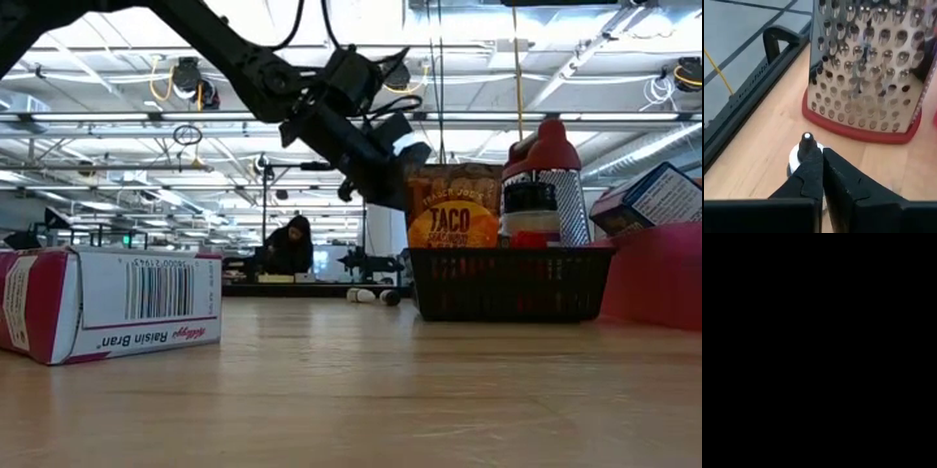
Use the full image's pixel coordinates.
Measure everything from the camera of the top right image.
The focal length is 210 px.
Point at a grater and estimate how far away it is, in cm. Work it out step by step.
Pixel: (877, 65)
Opposite edges: (809, 59), (932, 73)
Apparent size = sqrt((932 - 809)^2 + (73 - 59)^2) = 124 px
Physical size ≈ 11.7 cm
Depth = focal length * physical size / apparent size = 210 * 11.7 / 124 = 19.8 cm
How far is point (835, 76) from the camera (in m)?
0.216
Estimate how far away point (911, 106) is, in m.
0.215
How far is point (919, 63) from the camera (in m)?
0.179
